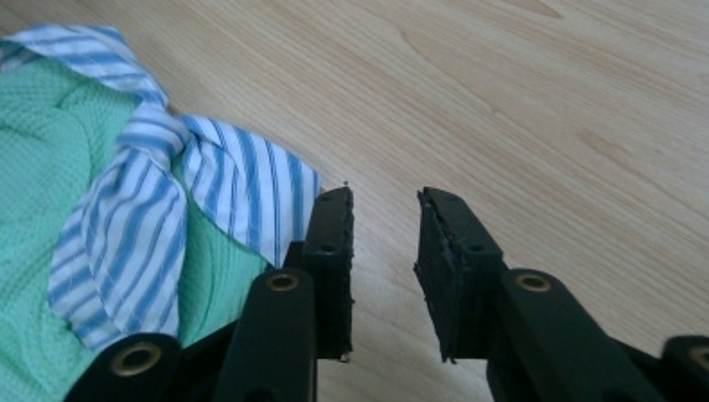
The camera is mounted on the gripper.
### What's the depth of the striped collar at (153,187) in this frame (centimeters)? Leave out the unit.
13.9

### Depth reading at the point at (139,160) (centimeters)? Leave out the unit.
14.2

### The point at (376,243) is how far from the camera (centimeters)? Leave out the unit.
14.5

### Along the viewing direction, how far away is the point at (158,305) (centimeters)? Leave out the unit.
13.0

### What's the distance between the striped collar at (153,187) and the point at (4,83) (centimeters)? Leave out the unit.
8.7

### Judging from the image, how far is the point at (343,148) from the point at (252,218) (centimeters)? Leave out the unit.
4.7

